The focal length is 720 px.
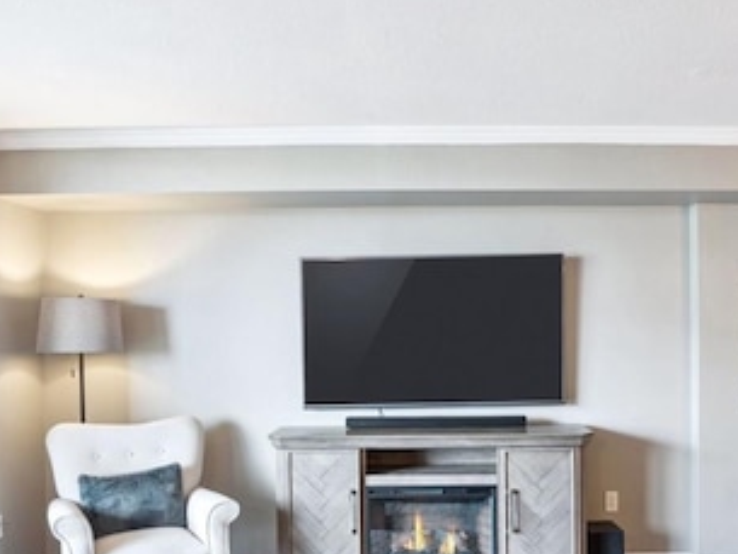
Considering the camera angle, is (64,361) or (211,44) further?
(64,361)

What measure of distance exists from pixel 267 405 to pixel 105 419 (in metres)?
0.93

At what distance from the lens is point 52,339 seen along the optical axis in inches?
152

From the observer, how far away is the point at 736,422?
3802 mm

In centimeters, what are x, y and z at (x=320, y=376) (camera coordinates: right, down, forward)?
(-26, 57, 409)

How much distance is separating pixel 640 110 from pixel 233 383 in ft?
8.61

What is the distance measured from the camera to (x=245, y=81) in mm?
3091

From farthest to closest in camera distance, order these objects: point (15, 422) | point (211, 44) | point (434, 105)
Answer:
1. point (15, 422)
2. point (434, 105)
3. point (211, 44)

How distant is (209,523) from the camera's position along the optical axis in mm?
3279

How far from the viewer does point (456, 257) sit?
4071 millimetres

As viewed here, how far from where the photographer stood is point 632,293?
4049mm

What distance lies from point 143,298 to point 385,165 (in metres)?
1.65

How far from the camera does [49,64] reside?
9.74 feet

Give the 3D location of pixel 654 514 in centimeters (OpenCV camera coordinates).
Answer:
(164, 136, 390)

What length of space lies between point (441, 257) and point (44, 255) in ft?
7.41

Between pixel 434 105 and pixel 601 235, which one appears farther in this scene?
pixel 601 235

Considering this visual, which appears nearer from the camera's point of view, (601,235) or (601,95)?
(601,95)

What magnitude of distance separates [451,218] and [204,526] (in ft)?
6.88

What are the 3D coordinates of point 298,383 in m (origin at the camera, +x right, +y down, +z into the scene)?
(-0.39, 0.62, 4.18)

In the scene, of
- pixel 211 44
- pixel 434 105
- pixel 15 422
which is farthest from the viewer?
pixel 15 422

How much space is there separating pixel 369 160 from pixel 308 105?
0.48m

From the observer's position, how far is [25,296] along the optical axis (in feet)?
13.6

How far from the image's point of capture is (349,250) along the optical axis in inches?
166
